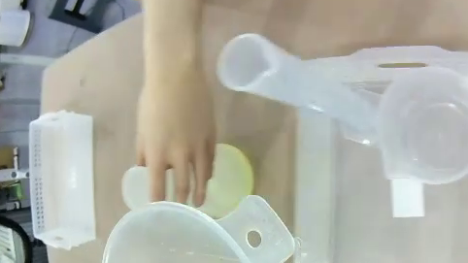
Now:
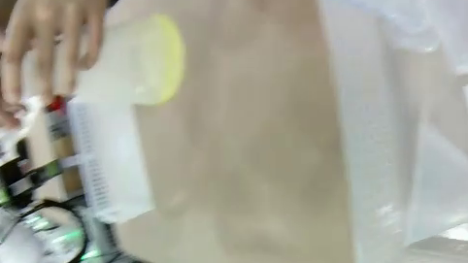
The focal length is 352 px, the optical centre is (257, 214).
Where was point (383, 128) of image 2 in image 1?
[319, 199]
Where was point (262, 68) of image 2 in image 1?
[224, 133]
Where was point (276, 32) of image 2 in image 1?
[242, 106]
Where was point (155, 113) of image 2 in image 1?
[113, 150]
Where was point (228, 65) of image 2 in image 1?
hidden
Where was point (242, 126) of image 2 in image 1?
hidden
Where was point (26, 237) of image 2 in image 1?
out of view
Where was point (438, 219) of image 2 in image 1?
out of view
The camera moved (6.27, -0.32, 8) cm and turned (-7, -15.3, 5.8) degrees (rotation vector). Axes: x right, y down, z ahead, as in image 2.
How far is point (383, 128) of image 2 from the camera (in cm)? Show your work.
Same point in image 1: (319, 199)
Lens distortion: too large to triangulate
Depth ≈ 28.7 cm
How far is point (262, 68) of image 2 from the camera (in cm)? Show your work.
Same point in image 1: (224, 133)
Lens distortion: too large to triangulate
Depth ≈ 39.6 cm
